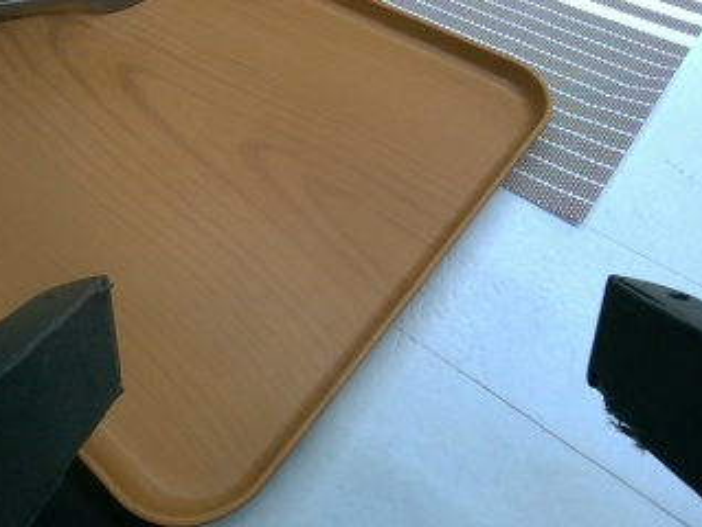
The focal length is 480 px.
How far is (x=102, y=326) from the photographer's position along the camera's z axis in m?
0.079

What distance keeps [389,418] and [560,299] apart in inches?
3.44

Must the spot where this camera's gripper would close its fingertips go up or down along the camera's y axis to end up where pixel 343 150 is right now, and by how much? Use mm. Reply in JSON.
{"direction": "up", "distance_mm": 62}

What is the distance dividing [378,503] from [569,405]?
0.260ft

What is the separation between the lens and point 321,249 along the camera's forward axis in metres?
0.207

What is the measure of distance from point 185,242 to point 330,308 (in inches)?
2.83

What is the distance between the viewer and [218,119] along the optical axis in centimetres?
24.3

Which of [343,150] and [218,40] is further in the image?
[218,40]

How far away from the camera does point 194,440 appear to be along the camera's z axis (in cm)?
16.6

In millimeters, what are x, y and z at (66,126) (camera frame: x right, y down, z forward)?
(-151, -73, 240)

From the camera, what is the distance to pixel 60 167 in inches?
8.89

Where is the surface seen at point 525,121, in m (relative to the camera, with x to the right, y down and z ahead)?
(0.086, -0.070, 0.245)

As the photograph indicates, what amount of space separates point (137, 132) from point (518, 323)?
0.204 metres

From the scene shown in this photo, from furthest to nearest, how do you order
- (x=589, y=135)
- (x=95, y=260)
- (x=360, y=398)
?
(x=589, y=135) > (x=95, y=260) > (x=360, y=398)

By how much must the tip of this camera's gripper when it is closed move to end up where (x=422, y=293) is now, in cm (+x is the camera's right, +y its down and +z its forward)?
(3.0, 0.6, 8.9)

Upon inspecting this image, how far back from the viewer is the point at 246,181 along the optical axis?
0.224 metres

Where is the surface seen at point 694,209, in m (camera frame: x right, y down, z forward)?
(0.155, -0.024, 0.229)

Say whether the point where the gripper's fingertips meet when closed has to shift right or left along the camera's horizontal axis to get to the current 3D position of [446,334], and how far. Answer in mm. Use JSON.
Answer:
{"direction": "right", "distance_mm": 39}

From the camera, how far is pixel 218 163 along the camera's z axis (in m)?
0.229

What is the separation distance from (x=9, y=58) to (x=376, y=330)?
27.1 cm

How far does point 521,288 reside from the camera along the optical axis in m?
0.205

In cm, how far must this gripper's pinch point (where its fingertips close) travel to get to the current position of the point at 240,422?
8.6

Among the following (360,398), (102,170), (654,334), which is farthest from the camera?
(102,170)

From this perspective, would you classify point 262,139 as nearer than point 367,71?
Yes

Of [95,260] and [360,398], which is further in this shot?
[95,260]

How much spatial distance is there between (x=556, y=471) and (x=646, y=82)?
0.703 ft

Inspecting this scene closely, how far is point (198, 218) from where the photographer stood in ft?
0.699
